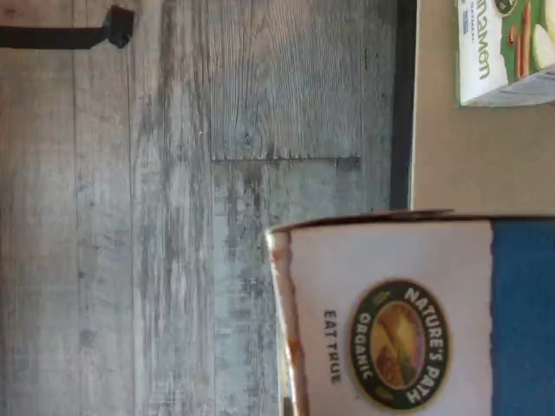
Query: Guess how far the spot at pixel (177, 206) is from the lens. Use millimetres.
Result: Around 460 mm.
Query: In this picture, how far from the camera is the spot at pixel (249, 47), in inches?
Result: Around 18.0 in.
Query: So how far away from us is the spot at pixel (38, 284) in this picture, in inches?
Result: Around 18.1 in.
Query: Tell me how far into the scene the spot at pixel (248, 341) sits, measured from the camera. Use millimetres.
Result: Around 467 mm.
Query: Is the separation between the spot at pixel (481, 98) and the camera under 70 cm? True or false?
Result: True.
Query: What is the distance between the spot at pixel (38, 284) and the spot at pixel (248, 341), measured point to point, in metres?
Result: Around 0.190 m.
